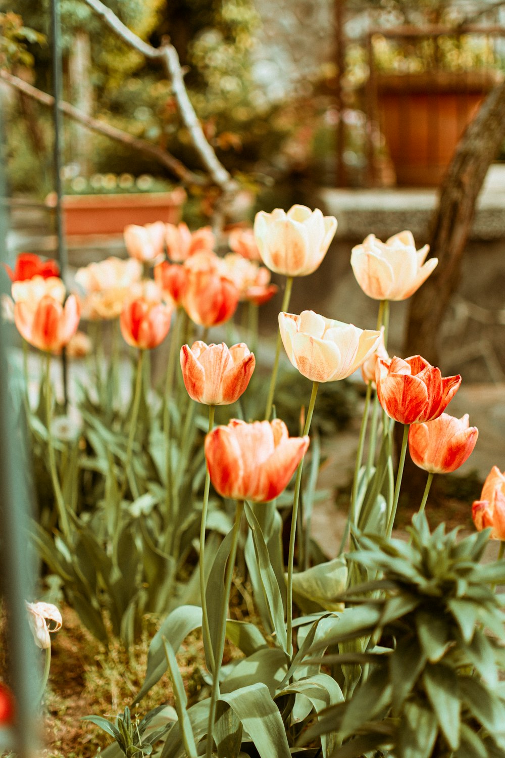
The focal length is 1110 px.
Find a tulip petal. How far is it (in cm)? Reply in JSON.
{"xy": [281, 468], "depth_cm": 67.3}
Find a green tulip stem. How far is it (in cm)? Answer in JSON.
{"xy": [293, 524], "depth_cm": 80.3}
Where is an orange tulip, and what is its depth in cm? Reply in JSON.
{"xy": [253, 459], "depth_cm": 67.5}
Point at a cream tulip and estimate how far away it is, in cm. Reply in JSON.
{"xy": [324, 345], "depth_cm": 75.1}
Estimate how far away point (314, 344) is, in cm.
75.3
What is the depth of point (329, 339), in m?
0.764
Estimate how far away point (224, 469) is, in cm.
67.3
